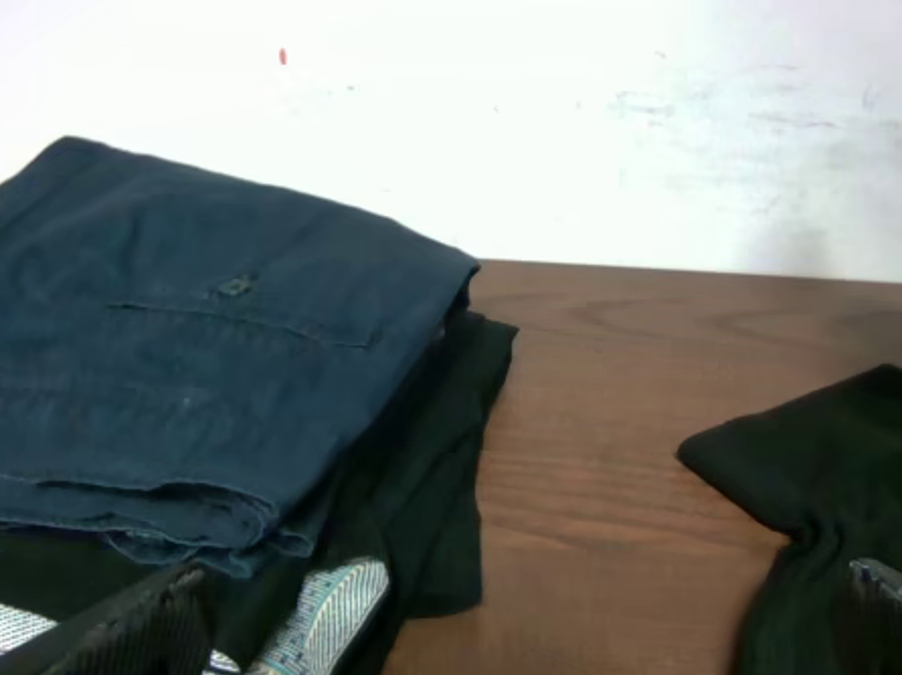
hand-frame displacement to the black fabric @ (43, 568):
16.6cm to the left, then 8.9cm down, then 9.9cm forward
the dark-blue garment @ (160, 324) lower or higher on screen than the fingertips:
higher
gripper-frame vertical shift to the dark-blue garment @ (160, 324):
3.2cm down
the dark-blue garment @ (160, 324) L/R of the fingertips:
left
